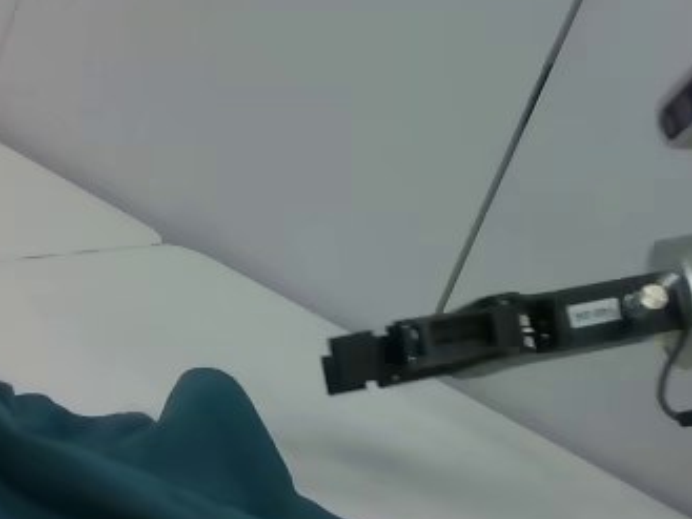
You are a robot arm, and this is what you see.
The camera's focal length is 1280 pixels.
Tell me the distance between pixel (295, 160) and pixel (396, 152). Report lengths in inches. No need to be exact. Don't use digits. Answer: Three inches.
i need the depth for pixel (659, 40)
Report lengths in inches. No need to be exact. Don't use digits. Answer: Thirty inches.
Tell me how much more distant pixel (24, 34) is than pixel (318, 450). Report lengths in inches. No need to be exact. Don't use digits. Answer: Twelve inches.
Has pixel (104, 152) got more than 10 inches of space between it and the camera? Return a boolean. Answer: True
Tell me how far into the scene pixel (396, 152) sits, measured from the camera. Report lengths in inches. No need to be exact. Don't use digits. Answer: Thirty-three inches.
